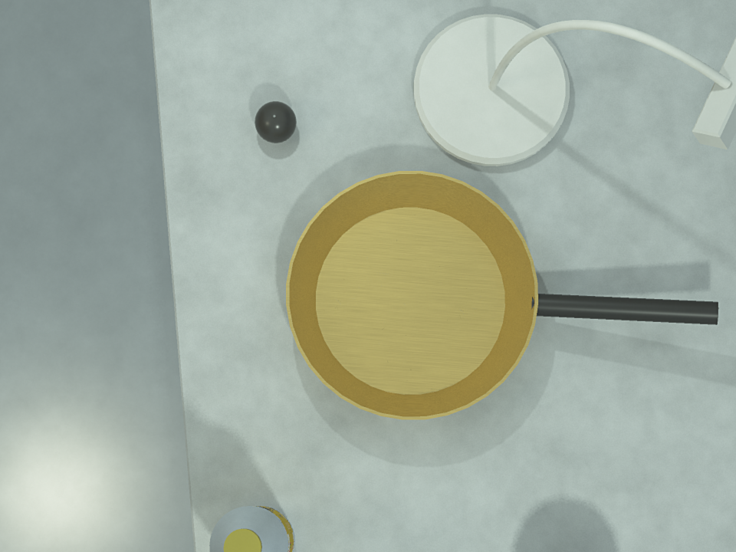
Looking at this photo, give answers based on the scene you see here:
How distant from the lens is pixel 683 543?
1269 millimetres

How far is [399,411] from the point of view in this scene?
125.2 cm

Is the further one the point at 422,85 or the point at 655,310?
the point at 422,85

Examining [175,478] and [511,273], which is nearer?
[511,273]

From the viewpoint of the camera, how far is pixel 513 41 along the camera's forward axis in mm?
1334

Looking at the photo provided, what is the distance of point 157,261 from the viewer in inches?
86.45

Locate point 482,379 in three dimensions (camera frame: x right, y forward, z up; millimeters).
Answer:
(109, 1270, -98)

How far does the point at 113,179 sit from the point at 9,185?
0.173 metres

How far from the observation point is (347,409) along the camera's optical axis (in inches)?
50.71

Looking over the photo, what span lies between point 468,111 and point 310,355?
0.956 ft

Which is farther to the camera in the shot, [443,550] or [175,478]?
[175,478]

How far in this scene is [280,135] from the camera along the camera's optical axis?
1.301 metres

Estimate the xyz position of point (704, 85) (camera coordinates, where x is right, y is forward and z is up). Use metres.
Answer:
(0.341, 1.347, 0.193)

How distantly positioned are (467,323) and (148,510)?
0.997m

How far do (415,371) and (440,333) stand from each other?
44 mm

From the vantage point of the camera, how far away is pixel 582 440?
1.285 metres

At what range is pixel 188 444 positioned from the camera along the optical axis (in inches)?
50.43

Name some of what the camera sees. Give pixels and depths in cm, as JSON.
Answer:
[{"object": "pan", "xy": [428, 296], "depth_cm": 130.4}]
